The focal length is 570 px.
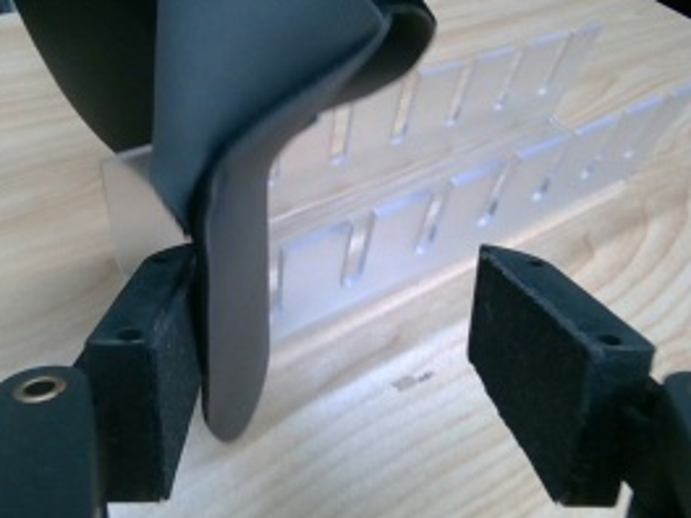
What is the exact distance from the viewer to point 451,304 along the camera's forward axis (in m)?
0.308

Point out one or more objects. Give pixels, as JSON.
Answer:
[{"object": "clear rack", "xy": [464, 166]}]

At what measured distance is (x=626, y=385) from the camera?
7.9cm

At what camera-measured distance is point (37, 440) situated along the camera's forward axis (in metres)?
0.058

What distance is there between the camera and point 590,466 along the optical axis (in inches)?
3.24

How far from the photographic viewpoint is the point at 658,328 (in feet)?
1.071
